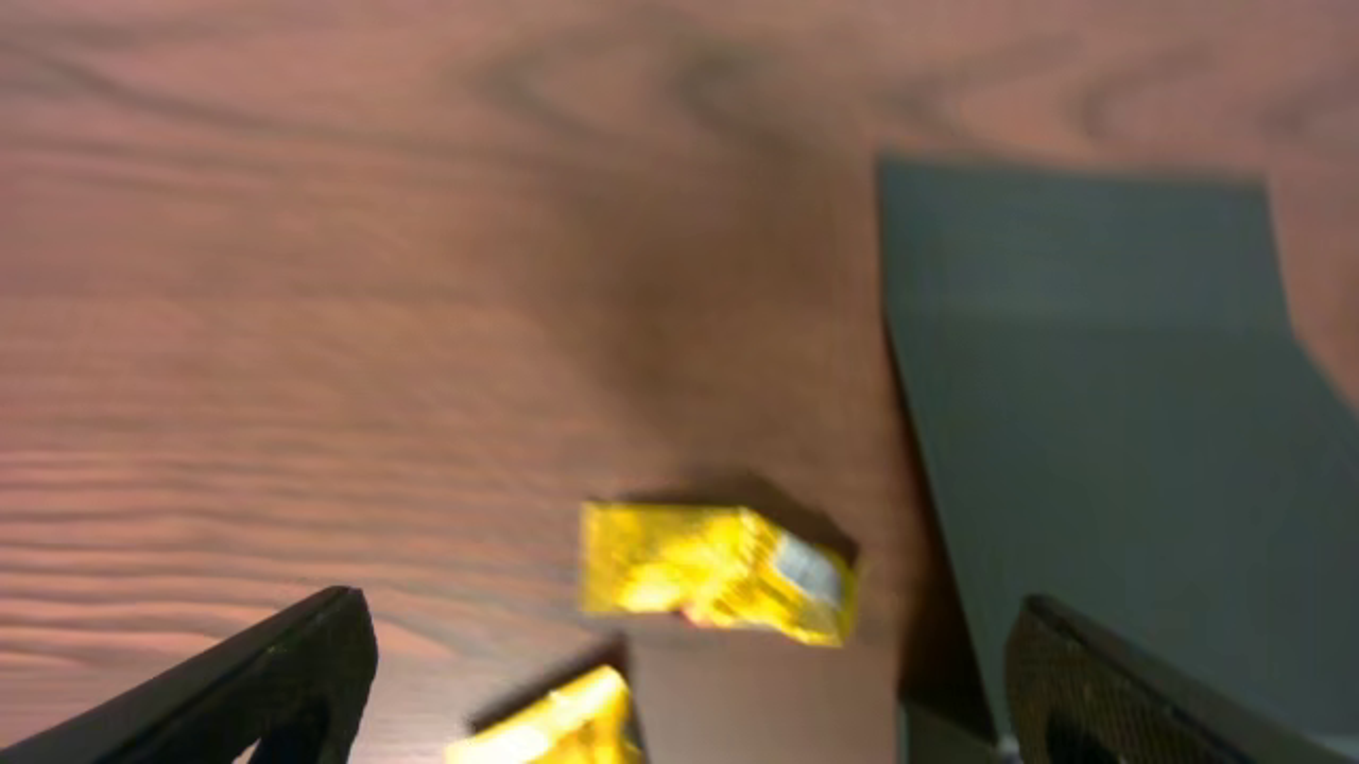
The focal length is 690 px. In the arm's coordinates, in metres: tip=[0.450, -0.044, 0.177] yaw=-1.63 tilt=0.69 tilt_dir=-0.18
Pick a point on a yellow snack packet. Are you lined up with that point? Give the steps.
Yellow snack packet: pixel (706, 563)
Spot straight below the gripper: (636, 575)
Gap right in the picture ~ 0.026 m
Gap up in the picture ~ 0.005 m
Picture right, in the arm's axes = (cos(yaw), sin(yaw)) = (cos(-1.63), sin(-1.63)) = (-0.059, -0.998)
Picture up, in the arm's axes = (-sin(yaw), cos(yaw)) = (0.998, -0.059)
Move = gap right * picture right + gap up * picture up = 0.026 * (-0.059, -0.998) + 0.005 * (0.998, -0.059) = (0.003, -0.026) m
New position = tip + move = (0.450, -0.044) + (0.003, -0.026) = (0.453, -0.070) m
Length of the move = sqrt(0.003**2 + (-0.026)**2) = 0.026 m
Lined up (within 0.02 m)? 0.026 >= 0.02, so no
